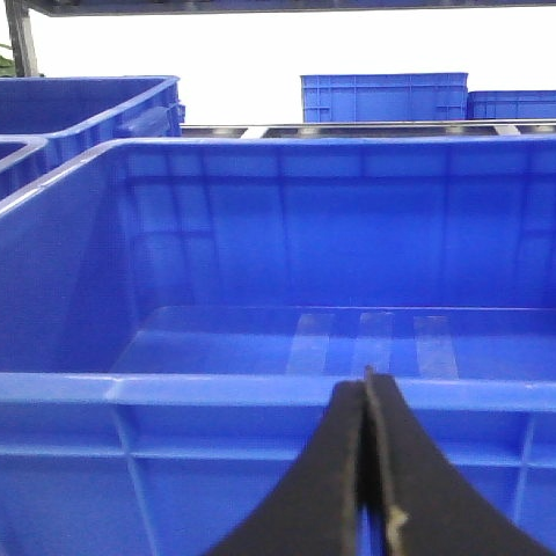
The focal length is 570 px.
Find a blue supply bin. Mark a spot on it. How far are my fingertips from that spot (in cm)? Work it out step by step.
Where the fingertips would meet: pixel (369, 421), depth ≈ 11.7 cm
Blue supply bin: pixel (400, 97), depth ≈ 147.9 cm
Forward = object depth - fingertip depth = 147.9 - 11.7 = 136.2 cm
Right of the fingertips ≈ 11.5 cm
Down from the fingertips ≈ -46.4 cm
Distance = √(forward² + right² + down²) = √(136.2² + 11.5² + (-46.4)²) = 144.3 cm
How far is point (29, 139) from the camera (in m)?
0.48
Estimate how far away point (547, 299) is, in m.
0.52
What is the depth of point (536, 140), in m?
0.46
